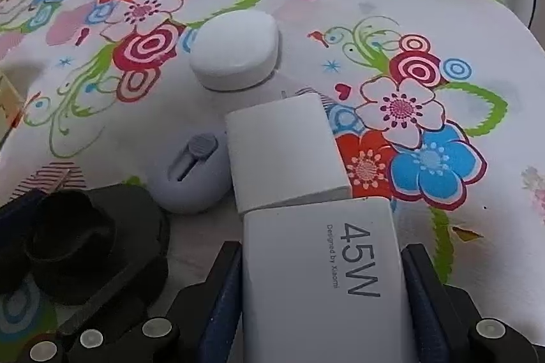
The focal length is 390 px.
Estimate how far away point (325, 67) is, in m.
0.197
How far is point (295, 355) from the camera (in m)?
0.089
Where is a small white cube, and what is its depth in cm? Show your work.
Position in the image: (286, 158)
Endpoints: (230, 161), (335, 144)
Apparent size = √((335 − 230)² + (161 − 144)²) = 106 px
True size ≈ 3.7 cm
Distance from the camera = focal length × true size / apparent size = 390 × 3.7 / 106 = 13.6 cm
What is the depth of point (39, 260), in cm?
12.0
